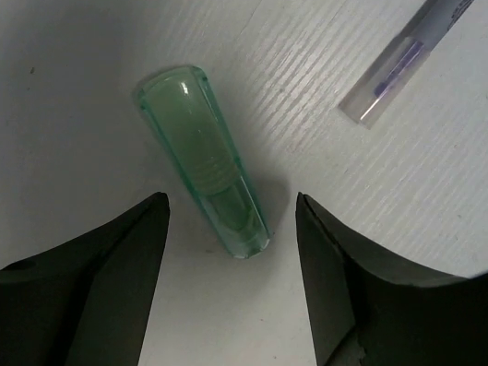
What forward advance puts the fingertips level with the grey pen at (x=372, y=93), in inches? ~1.5 inches
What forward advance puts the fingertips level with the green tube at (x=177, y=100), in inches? ~0.8 inches
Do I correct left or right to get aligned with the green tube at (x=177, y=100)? left
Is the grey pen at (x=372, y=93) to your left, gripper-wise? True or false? false
